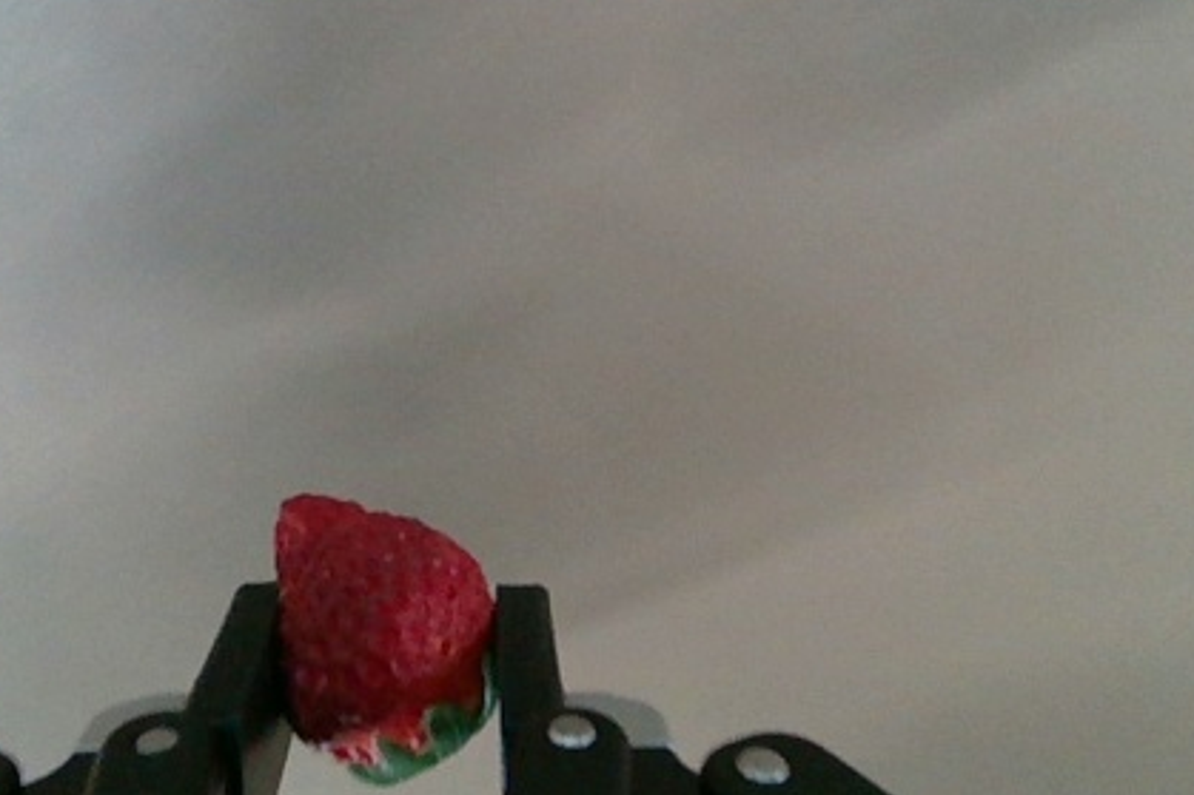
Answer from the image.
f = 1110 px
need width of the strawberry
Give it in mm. about 27 mm
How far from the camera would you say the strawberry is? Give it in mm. about 142 mm
